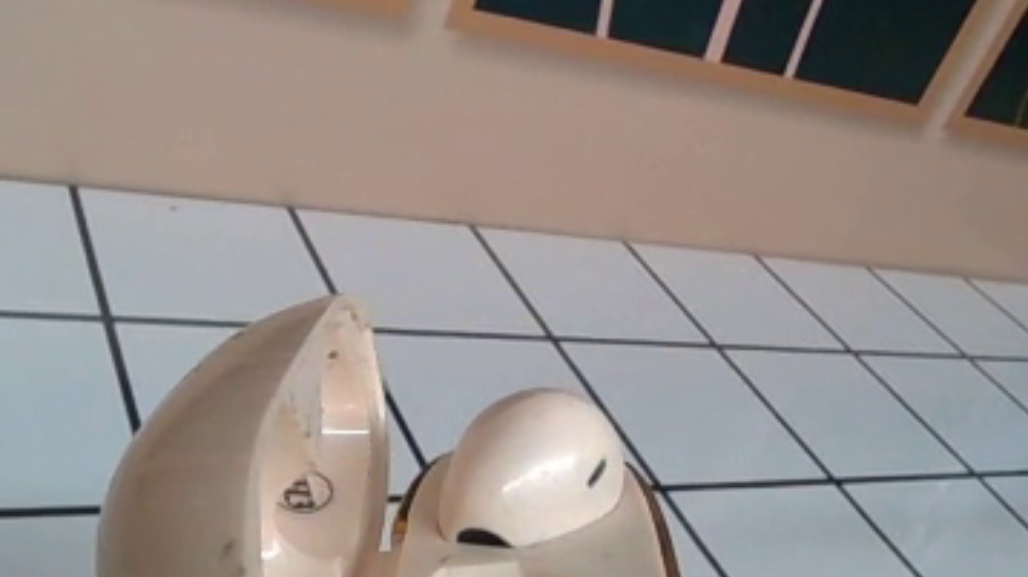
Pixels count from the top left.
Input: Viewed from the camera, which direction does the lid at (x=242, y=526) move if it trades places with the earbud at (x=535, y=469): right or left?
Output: right
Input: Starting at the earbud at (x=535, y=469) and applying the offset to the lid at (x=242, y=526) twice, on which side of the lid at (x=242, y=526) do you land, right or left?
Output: left
